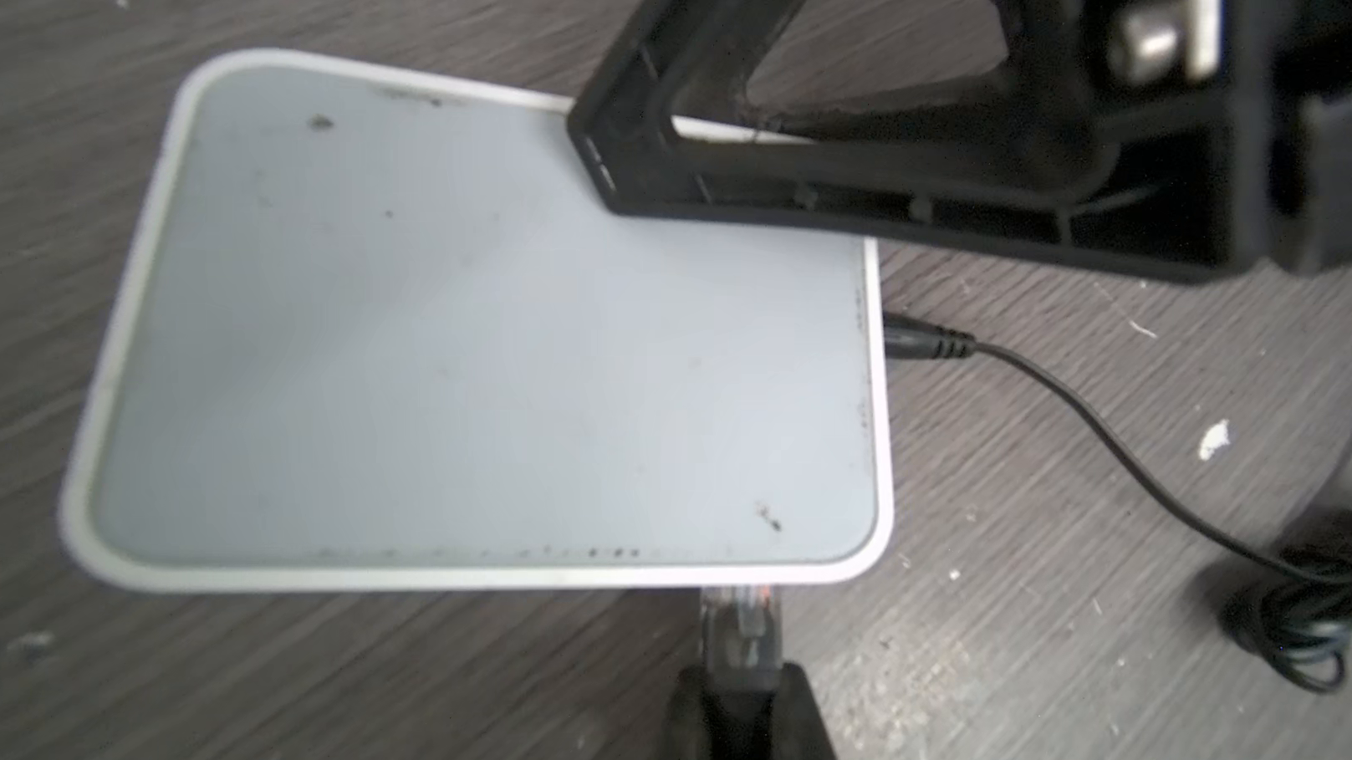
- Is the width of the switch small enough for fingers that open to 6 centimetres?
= Nope.
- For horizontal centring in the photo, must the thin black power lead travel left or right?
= left
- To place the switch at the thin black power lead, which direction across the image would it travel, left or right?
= right
